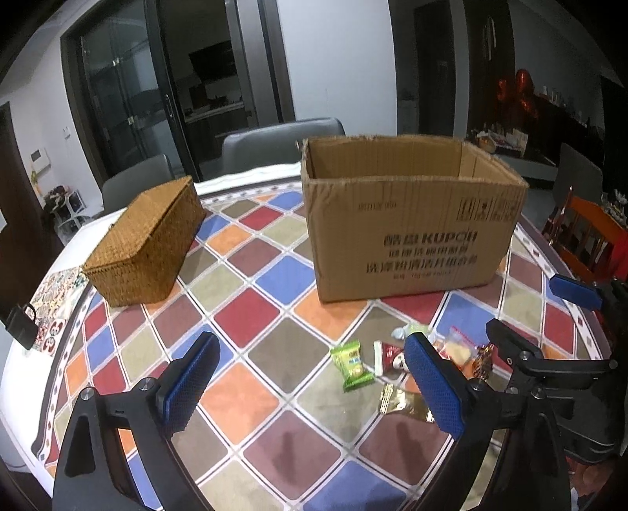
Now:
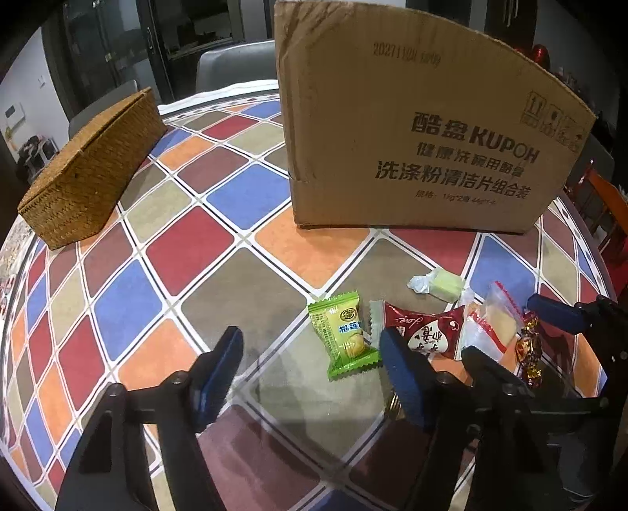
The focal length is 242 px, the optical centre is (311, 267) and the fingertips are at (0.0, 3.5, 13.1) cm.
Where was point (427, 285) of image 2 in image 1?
[402, 333]
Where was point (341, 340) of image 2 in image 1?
[349, 368]
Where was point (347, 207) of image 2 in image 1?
[351, 290]
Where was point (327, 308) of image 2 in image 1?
[341, 351]
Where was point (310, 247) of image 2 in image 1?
[329, 315]
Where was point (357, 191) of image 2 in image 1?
[356, 281]
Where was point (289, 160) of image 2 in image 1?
[315, 266]
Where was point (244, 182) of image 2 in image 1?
[281, 270]
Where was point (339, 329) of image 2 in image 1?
[348, 362]
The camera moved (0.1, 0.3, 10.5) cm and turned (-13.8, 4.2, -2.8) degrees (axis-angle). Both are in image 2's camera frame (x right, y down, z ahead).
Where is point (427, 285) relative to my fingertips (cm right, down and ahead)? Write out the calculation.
Match in image 1: (402, 333)
Lens distortion: small
Without the rotation = (402, 333) rotated by (13.8, -4.2, 2.8) degrees = (378, 276)
Disparity in x = 378 - 427 = -49 px
Pixels from centre = 378 - 311 = 67 px
Depth = (focal length * move right - pixels from centre * move ahead) / disparity = (242 * 0.1 - 67 * 10.5) / (-49) = (24.2 - 703.5) / (-49) = -679.3 / (-49) = 13.9 cm
Right of the camera ~ 7.3 cm
Down from the camera ~ 1.1 cm
Offset = (right, down, depth) - fingertips = (7.3, 1.1, 13.9) - (0.0, 3.5, 13.1) = (7.3, -2.4, 0.8) cm
Would closing now pinch that exact spot? no
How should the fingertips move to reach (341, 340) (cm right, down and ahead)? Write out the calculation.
Match in image 1: (349, 368)
Lens distortion: too large to triangulate
Depth ~ 12.4 cm
Right of the camera ~ 1.6 cm
Down from the camera ~ 3.9 cm
Offset = (right, down, depth) - fingertips = (1.6, 3.9, 12.4) - (0.0, 3.5, 13.1) = (1.6, 0.4, -0.7) cm
Would closing now pinch that exact spot? yes
